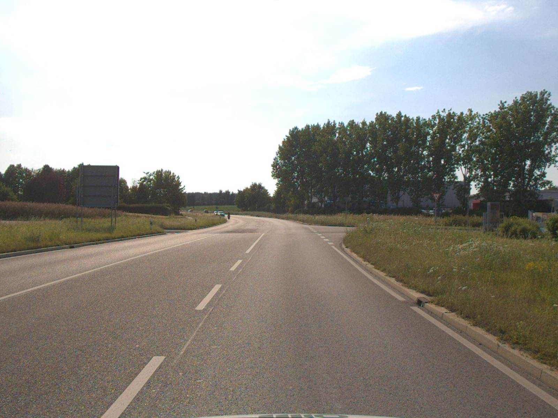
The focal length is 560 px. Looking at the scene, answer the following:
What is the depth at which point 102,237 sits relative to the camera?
27.1m

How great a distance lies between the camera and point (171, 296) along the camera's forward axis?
10.1 m

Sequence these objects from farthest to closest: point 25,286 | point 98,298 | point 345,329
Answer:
point 25,286, point 98,298, point 345,329

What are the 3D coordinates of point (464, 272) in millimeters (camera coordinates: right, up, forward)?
(3766, -1229, 11495)

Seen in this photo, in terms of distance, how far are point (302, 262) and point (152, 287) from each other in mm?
7059

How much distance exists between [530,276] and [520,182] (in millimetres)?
74942

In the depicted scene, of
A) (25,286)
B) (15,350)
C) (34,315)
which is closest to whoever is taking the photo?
(15,350)

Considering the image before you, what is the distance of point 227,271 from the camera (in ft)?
47.6

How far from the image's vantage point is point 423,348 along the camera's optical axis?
21.1 feet

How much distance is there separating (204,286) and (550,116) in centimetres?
7826

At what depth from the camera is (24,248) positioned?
754 inches

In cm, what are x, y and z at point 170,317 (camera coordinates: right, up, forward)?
(-157, -150, 811)

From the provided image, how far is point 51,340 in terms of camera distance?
6546 mm

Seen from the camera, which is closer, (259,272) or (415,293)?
(415,293)

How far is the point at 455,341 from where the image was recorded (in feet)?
22.5

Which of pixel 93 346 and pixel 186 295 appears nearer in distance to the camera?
pixel 93 346

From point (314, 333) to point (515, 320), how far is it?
8.07 feet

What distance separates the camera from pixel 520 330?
6560mm

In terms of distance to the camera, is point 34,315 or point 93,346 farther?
point 34,315

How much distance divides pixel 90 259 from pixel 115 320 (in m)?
10.3

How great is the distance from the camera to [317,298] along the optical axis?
33.2 ft

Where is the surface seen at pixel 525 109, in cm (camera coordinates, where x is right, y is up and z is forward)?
(3312, 1271, 7591)

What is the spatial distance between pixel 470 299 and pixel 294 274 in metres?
6.42
